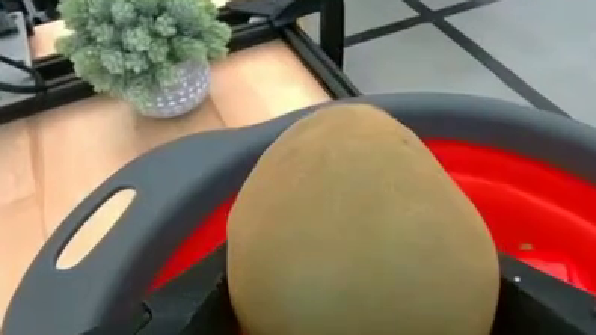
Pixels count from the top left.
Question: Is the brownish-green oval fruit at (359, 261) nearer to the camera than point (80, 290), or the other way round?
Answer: brownish-green oval fruit at (359, 261)

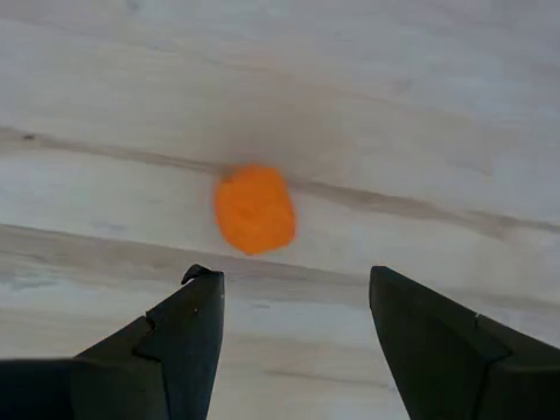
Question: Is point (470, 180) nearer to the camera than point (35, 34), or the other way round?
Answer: point (35, 34)

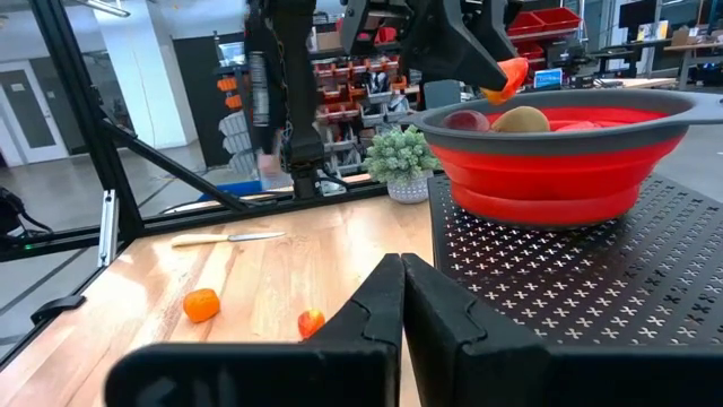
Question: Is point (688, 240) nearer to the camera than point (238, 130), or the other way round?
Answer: point (688, 240)

